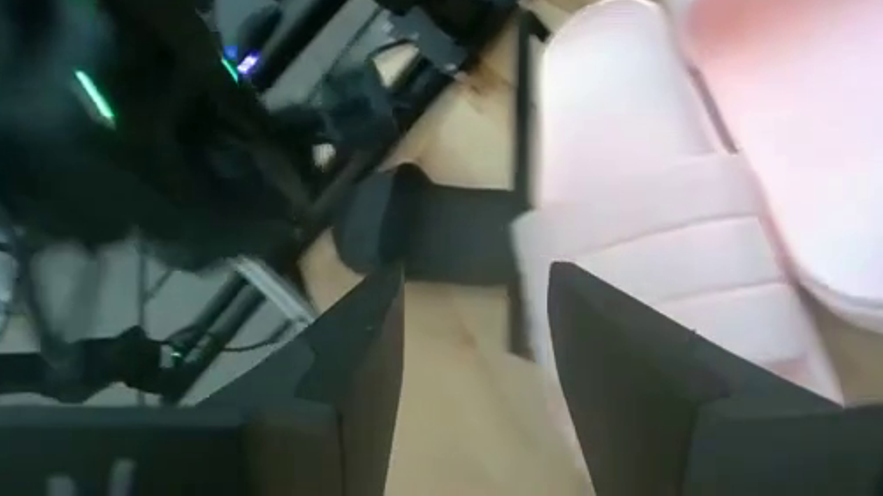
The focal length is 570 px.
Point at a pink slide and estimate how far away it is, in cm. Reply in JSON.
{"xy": [648, 208], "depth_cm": 20.5}
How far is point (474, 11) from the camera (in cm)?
64.8
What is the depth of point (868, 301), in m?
0.176
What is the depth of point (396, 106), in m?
0.698
